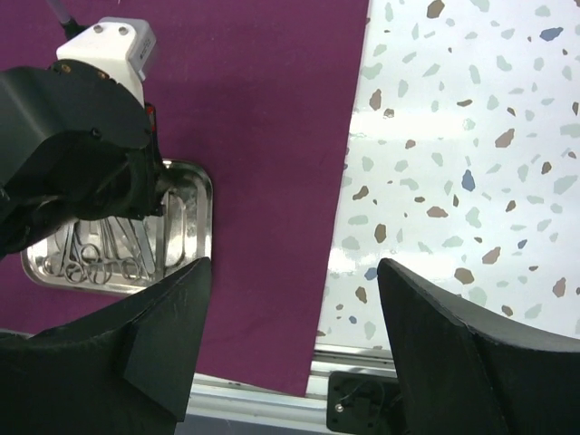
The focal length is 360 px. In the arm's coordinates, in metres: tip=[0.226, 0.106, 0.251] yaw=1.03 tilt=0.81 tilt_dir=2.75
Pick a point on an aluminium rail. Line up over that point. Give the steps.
Aluminium rail: at (273, 399)
Where the gripper would land: (331, 221)
Error right in the image ≈ -0.068 m
Error up in the image ≈ -0.215 m
Image right, in the arm's axes = (cos(yaw), sin(yaw)) = (cos(1.03), sin(1.03)) = (0.515, 0.857)
Image up, in the arm's axes = (-sin(yaw), cos(yaw)) = (-0.857, 0.515)
Move = error right × image right + error up × image up = -0.068 × (0.515, 0.857) + (-0.215) × (-0.857, 0.515) = (0.149, -0.169) m
New position = tip + move = (0.226, 0.106) + (0.149, -0.169) = (0.375, -0.063) m
Distance to move = √(0.149² + (-0.169)²) = 0.225 m
Already lined up (within 0.02 m)? 0.225 ≥ 0.02, so no
